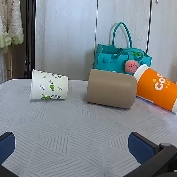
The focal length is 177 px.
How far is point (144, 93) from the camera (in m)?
0.408
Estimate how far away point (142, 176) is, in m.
0.063
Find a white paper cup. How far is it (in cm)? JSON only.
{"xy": [48, 87], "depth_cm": 37.5}
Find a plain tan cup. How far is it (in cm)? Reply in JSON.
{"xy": [111, 91], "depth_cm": 36.3}
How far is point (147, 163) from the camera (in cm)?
7.2
